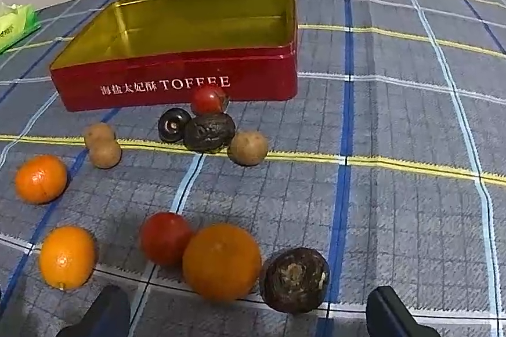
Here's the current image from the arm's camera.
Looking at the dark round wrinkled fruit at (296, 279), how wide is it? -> Approx. 3.4 centimetres
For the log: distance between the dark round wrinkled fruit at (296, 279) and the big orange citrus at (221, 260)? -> Approx. 3.9 centimetres
